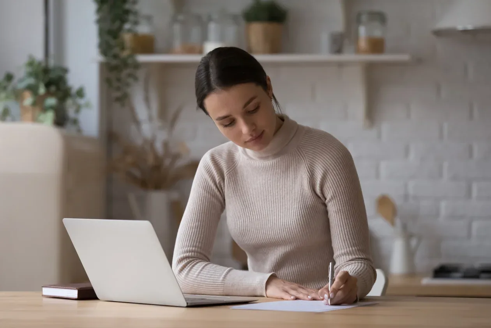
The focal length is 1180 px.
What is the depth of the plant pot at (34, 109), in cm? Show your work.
Edges: (28, 90), (28, 122)
Physical size ≈ 12.5 cm
Size in pixels = 122 − 90 = 32 px
Depth = focal length × physical size / size in pixels = 1180 × 12.5 / 32 = 460.9 cm
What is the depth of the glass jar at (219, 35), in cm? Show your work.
Edges: (236, 15), (203, 53)
Physical size ≈ 22.0 cm
Size in pixels = √((236 − 203)² + (53 − 15)²) = 50 px
Depth = focal length × physical size / size in pixels = 1180 × 22.0 / 50 = 519.2 cm
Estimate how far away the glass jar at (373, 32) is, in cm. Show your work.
Edges: (371, 10), (371, 53)
Physical size ≈ 18.3 cm
Size in pixels = 53 − 10 = 43 px
Depth = focal length × physical size / size in pixels = 1180 × 18.3 / 43 = 502.2 cm
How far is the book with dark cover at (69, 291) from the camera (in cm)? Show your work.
Edges: (42, 293), (94, 290)
Physical size ≈ 11.4 cm
Size in pixels = √((94 − 42)² + (293 − 290)²) = 52 px
Depth = focal length × physical size / size in pixels = 1180 × 11.4 / 52 = 258.7 cm
